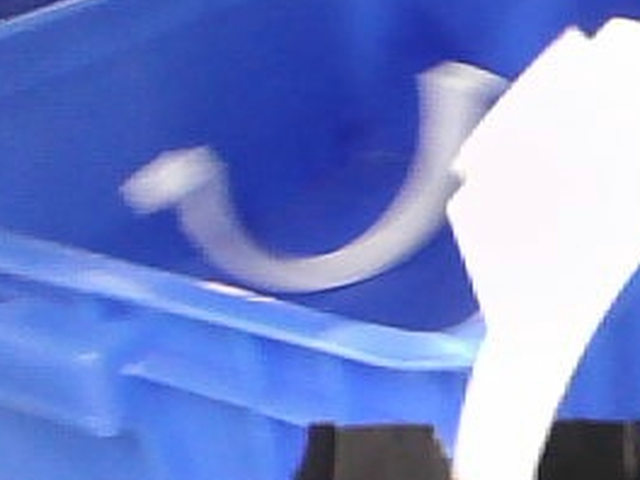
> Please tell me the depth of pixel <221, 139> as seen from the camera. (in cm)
65.5 cm
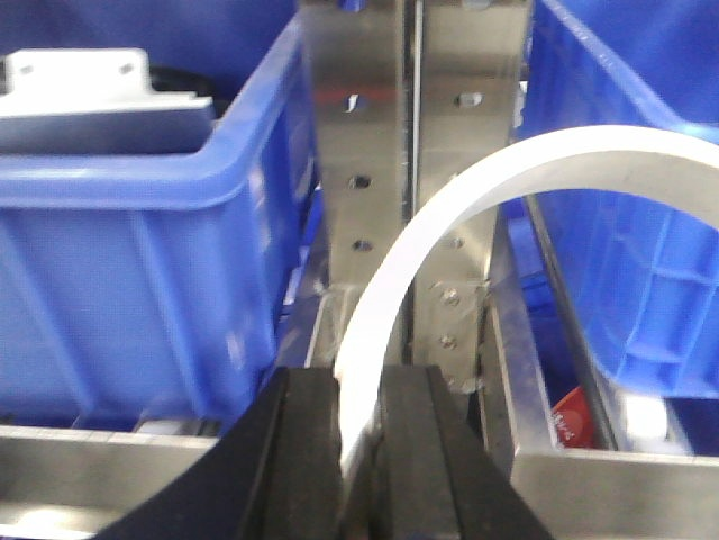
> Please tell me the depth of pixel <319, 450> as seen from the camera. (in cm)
8.6 cm
